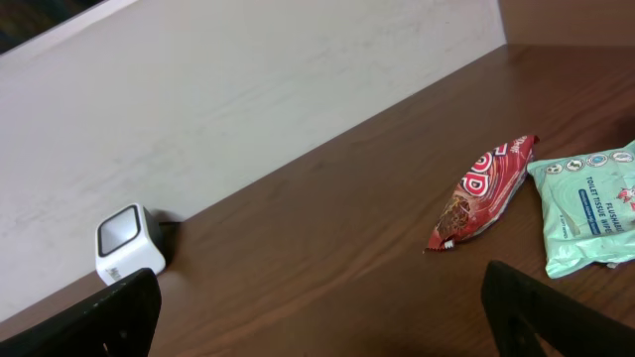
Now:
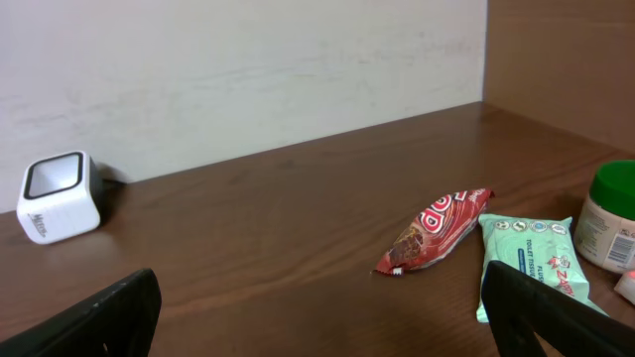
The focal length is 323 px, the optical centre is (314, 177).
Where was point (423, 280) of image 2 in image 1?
[480, 247]
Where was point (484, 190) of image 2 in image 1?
[526, 137]
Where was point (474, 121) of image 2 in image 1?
[503, 67]
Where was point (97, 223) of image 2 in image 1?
[163, 264]
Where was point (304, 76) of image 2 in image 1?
[313, 76]
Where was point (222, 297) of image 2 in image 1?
[285, 307]
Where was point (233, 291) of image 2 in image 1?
[294, 299]
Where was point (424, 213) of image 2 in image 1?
[465, 178]
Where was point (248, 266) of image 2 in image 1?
[303, 272]
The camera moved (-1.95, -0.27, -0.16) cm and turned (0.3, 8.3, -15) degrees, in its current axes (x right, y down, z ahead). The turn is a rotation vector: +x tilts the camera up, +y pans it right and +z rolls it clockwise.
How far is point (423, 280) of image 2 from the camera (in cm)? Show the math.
Match in image 1: (480, 247)
Lens distortion: small
Corrected for the turn = (480, 247) rotated by (-0.3, -8.3, 15) degrees = (403, 277)
Parallax in x = 403 - 423 = -20 px
Pixels from centre = 403 - 314 = 89 px
Depth = (focal length * move right - pixels from centre * move ahead) / parallax = (323 * (-1.95) - 89 * (-0.16)) / (-20) = (-629.85 - (-14.24)) / (-20) = -615.61 / (-20) = 30.8 cm
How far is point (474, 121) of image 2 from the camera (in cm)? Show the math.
Match in image 1: (503, 67)
Lens distortion: small
Corrected for the turn = (503, 67) rotated by (-0.3, -8.3, 15) degrees = (464, 120)
Parallax in x = 464 - 474 = -10 px
Pixels from centre = 464 - 314 = 150 px
Depth = (focal length * move right - pixels from centre * move ahead) / parallax = (323 * (-1.95) - 150 * (-0.16)) / (-10) = (-629.85 - (-24)) / (-10) = -605.85 / (-10) = 60.6 cm
